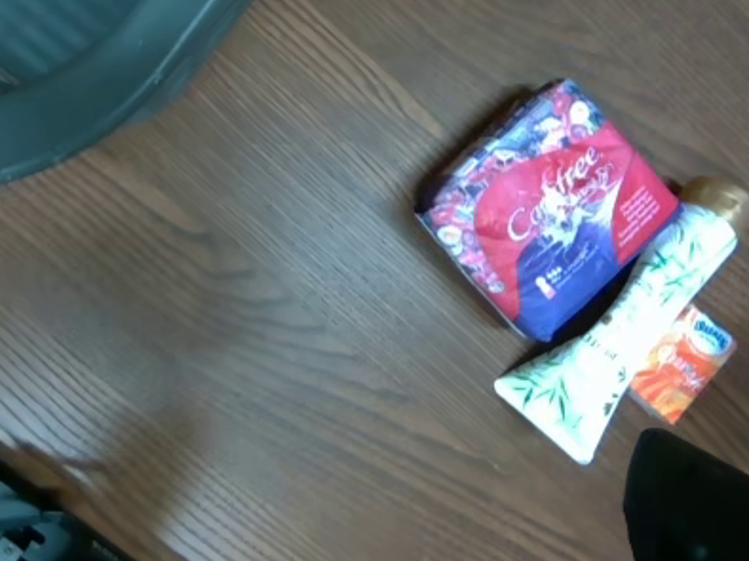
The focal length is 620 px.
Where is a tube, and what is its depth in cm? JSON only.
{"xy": [567, 386], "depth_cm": 40.2}
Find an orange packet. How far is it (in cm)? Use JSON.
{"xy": [694, 348], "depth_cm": 42.4}
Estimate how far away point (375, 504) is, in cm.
43.5
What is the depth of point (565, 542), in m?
0.454
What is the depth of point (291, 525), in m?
0.429
